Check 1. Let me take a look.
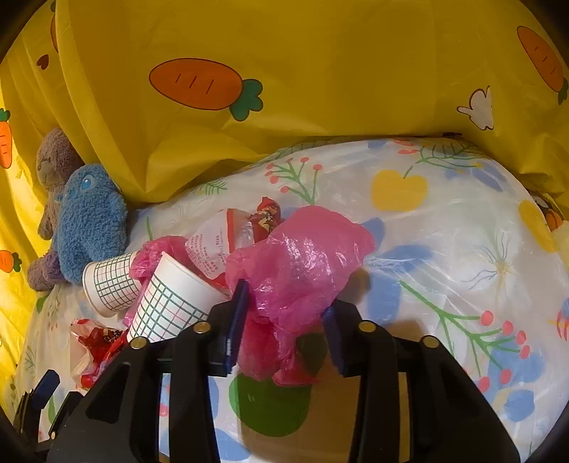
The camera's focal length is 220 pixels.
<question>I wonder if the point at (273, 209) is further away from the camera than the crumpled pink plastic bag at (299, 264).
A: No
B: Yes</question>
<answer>B</answer>
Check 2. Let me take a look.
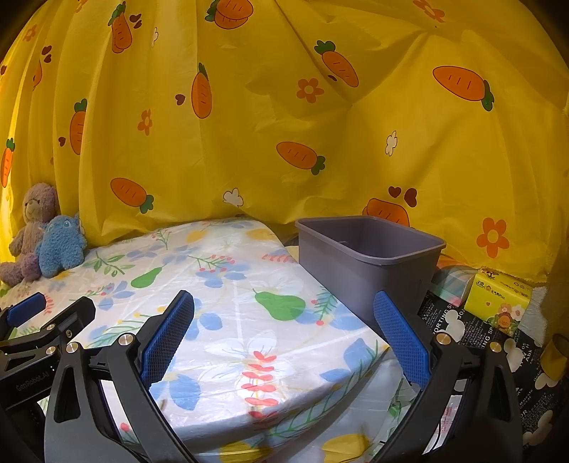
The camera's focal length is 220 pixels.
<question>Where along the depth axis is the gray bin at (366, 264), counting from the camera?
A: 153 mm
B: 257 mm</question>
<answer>B</answer>
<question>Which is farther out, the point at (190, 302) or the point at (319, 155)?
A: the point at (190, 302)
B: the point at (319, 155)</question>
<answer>B</answer>
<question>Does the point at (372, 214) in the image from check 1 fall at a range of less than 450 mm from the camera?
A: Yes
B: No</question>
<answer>A</answer>
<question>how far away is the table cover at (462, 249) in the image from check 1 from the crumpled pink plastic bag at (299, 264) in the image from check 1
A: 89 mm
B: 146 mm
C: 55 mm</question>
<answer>B</answer>
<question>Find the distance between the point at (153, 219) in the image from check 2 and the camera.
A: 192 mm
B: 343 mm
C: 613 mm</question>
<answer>C</answer>
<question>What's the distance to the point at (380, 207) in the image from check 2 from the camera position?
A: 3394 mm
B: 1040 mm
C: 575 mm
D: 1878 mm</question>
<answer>C</answer>
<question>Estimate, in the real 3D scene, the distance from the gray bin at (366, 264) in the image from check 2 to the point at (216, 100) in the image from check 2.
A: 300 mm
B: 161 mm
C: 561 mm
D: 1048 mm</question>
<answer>C</answer>
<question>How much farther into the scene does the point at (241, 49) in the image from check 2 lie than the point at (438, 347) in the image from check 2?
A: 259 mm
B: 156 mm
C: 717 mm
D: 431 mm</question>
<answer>D</answer>
